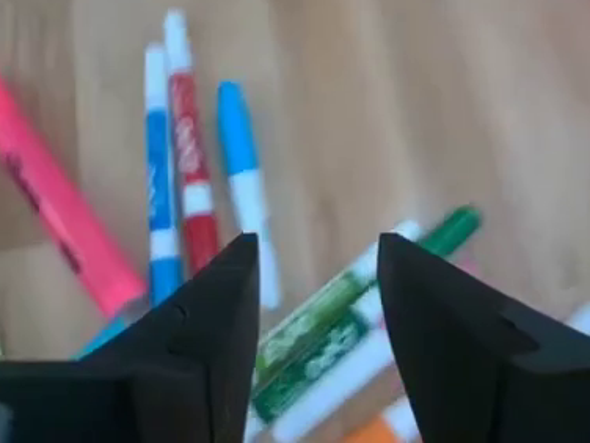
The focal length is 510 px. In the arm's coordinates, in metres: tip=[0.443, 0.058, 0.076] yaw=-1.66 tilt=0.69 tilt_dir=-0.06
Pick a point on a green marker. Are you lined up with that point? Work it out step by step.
Green marker: pixel (347, 297)
Going straight down, the gripper lands at: (305, 288)
Gap right in the image ≈ 0.015 m
Gap up in the image ≈ -0.004 m
Image right, in the arm's axes = (cos(yaw), sin(yaw)) = (cos(-1.66), sin(-1.66)) = (-0.089, -0.996)
Image up, in the arm's axes = (-sin(yaw), cos(yaw)) = (0.996, -0.089)
Move = gap right × image right + gap up × image up = 0.015 × (-0.089, -0.996) + (-0.004) × (0.996, -0.089) = (-0.005, -0.015) m
Goal = tip + move = (0.443, 0.058) + (-0.005, -0.015) = (0.438, 0.043) m
Distance to move = √((-0.005)² + (-0.015)²) = 0.016 m
Lined up (within 0.02 m)? 0.016 < 0.02, so yes
